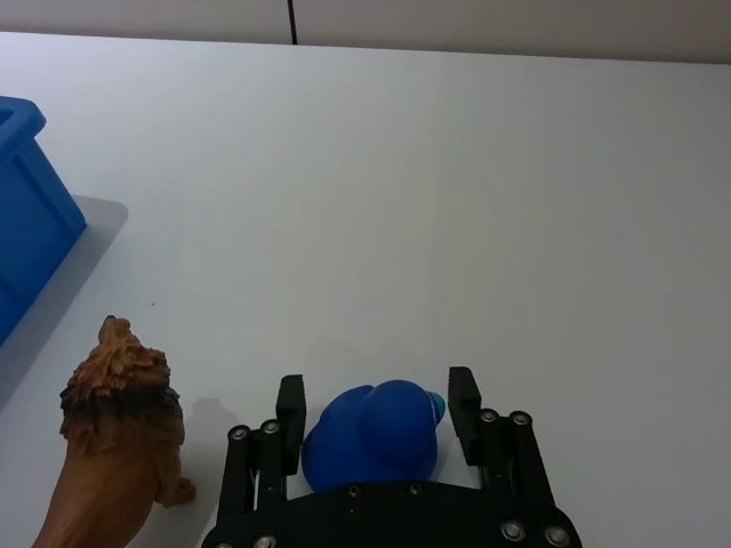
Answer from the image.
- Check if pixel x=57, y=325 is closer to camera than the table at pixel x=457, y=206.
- Yes
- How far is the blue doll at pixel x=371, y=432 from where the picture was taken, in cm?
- Around 14.9 cm
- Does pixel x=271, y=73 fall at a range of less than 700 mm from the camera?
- Yes
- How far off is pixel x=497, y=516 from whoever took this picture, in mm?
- Around 103 mm
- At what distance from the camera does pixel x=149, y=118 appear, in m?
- Around 0.334 m
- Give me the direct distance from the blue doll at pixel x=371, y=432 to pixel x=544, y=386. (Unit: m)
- Around 0.090 m
